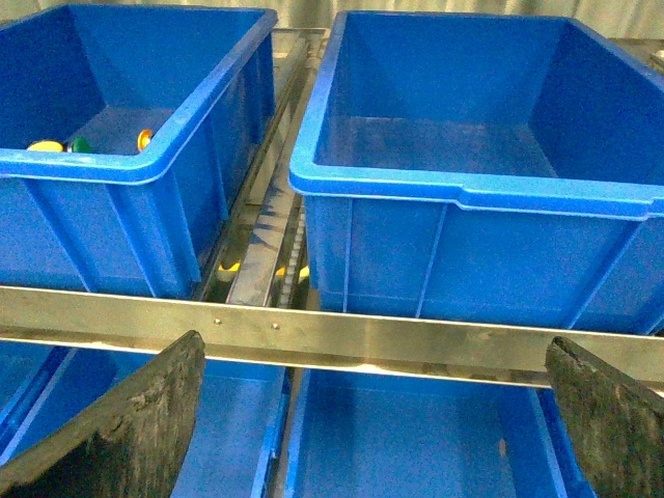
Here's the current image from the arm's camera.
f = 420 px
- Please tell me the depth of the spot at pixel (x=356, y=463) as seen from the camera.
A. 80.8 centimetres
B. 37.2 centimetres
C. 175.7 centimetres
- A. 80.8 centimetres
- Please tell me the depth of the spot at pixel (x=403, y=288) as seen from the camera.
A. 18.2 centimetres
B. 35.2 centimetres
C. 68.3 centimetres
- B. 35.2 centimetres
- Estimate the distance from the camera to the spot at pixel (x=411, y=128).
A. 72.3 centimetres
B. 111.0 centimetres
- A. 72.3 centimetres
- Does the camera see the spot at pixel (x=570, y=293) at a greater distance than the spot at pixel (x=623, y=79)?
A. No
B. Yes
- A. No
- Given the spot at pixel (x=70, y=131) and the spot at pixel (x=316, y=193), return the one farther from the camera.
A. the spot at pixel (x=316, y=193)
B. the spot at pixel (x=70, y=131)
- B. the spot at pixel (x=70, y=131)
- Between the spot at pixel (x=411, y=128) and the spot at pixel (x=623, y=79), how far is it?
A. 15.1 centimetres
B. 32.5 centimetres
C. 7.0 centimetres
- B. 32.5 centimetres
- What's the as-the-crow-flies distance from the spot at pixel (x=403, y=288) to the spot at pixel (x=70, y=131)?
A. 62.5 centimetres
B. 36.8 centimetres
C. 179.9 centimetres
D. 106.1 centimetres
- A. 62.5 centimetres
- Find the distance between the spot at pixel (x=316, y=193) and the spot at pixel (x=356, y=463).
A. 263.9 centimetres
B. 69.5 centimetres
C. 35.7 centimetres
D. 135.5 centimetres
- B. 69.5 centimetres
